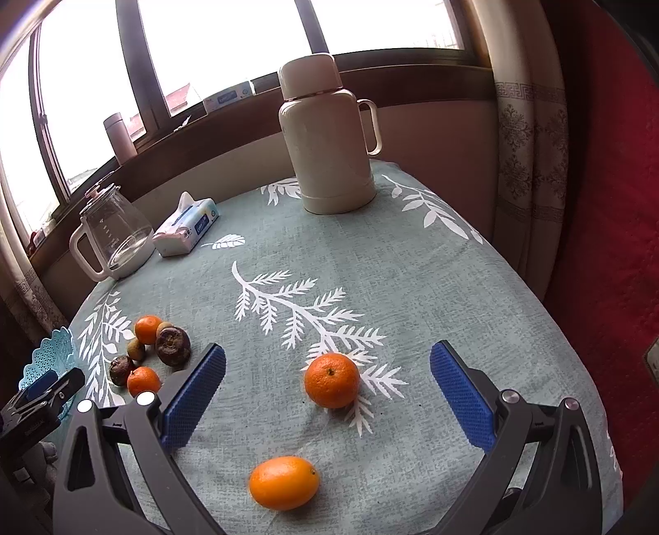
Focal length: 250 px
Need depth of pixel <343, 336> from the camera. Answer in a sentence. The range from the camera to pixel <343, 336> is 21.3 centimetres.
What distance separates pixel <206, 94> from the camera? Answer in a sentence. Pixel <206, 94> lies at roughly 57.2 centimetres from the camera.
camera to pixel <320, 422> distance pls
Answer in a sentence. The distance between the camera and pixel <320, 422> comes out to 16.2 centimetres.
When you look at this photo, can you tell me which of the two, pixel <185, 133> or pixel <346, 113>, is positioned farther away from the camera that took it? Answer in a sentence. Of pixel <185, 133> and pixel <346, 113>, the one farther from the camera is pixel <185, 133>.
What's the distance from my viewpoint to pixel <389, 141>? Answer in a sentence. From the look of it, pixel <389, 141> is 61.4 centimetres from the camera.
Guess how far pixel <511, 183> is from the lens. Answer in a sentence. The camera sees pixel <511, 183> at a depth of 62.7 centimetres.
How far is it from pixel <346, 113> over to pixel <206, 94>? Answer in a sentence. Pixel <346, 113> and pixel <206, 94> sit about 58.2 centimetres from each other.
